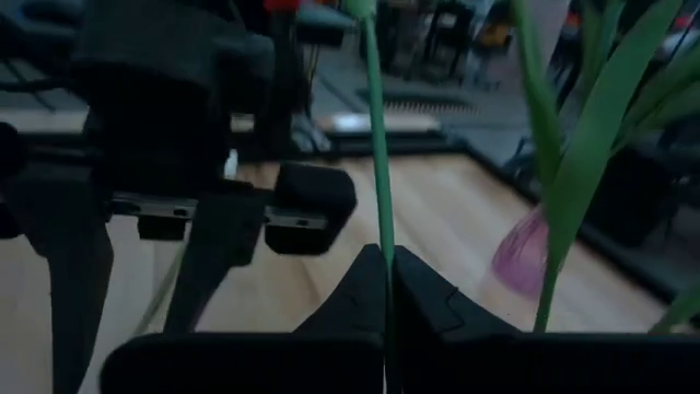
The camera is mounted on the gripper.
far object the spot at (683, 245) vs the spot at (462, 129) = spot at (462, 129)
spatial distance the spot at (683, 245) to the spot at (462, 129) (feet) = 5.6
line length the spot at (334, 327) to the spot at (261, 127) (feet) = 1.6
